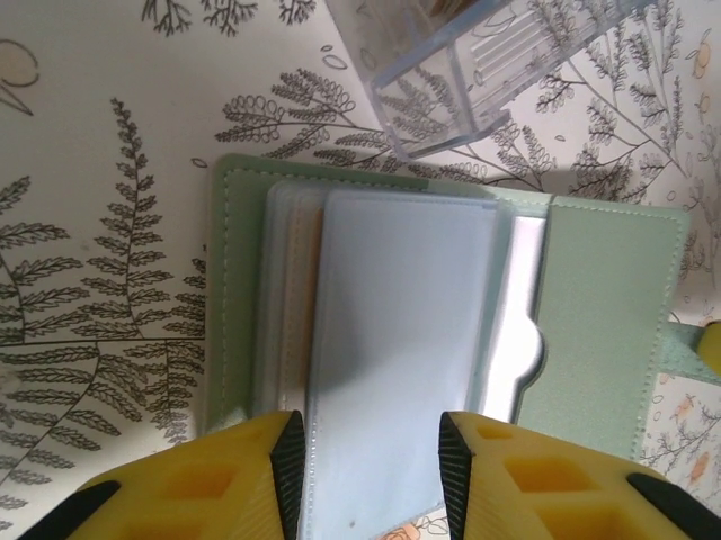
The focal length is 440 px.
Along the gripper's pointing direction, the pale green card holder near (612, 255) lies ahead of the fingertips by 71 mm.
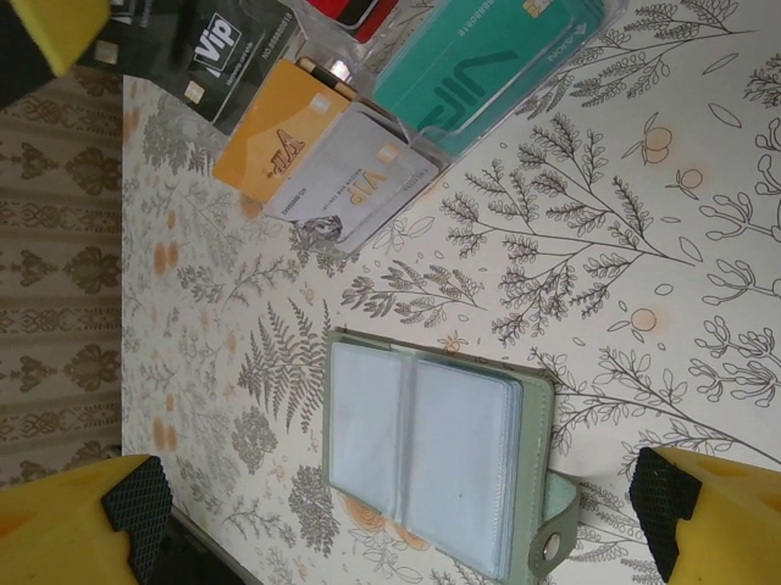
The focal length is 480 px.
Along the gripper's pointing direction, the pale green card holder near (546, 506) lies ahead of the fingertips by 82 mm.
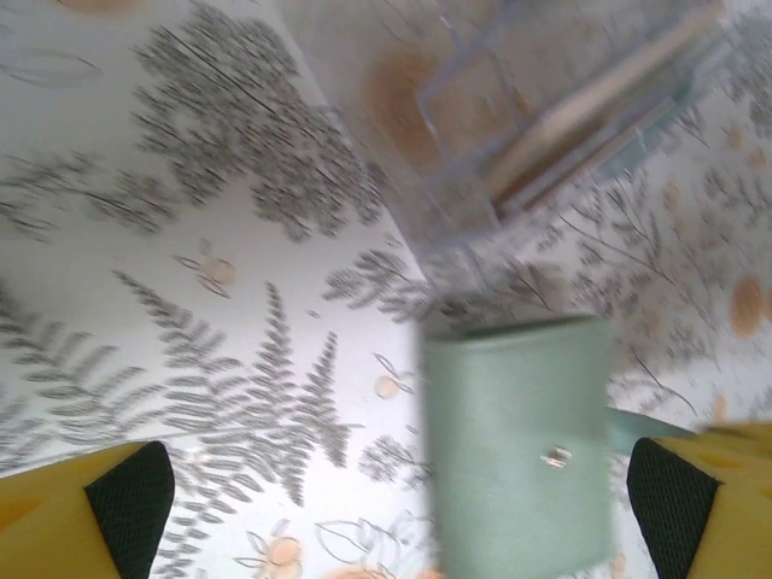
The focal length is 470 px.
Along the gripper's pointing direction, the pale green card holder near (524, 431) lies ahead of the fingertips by 58 mm.
